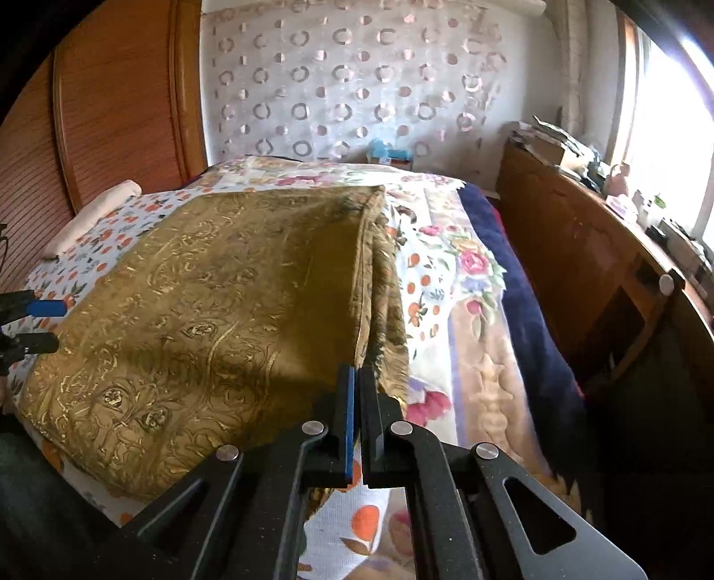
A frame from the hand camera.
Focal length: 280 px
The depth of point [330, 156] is 1.9 m.
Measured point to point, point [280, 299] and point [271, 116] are 2.2 m apart.
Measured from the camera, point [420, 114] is 1.6 m away.
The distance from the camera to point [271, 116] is 1.7 m.
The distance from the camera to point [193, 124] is 1.6 m.
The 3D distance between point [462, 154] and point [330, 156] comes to 1.0 m.
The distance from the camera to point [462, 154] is 1.7 m.
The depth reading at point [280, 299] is 0.2 m.
